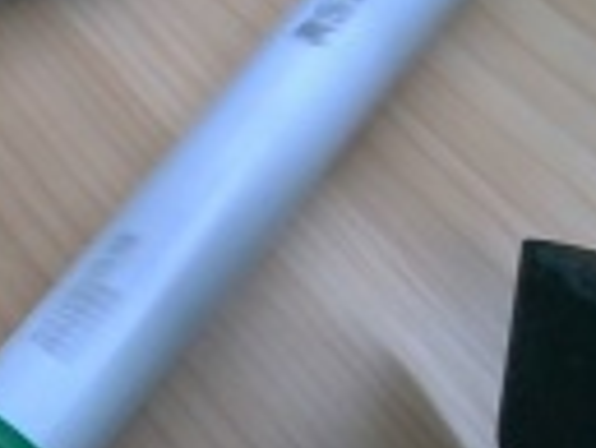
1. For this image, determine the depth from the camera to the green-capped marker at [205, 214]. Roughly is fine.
10 cm
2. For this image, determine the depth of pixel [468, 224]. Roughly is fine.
13 cm
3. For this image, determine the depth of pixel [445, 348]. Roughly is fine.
12 cm
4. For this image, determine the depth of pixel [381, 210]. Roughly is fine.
12 cm
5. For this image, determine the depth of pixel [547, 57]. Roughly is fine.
14 cm
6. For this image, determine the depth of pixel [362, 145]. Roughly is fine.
13 cm
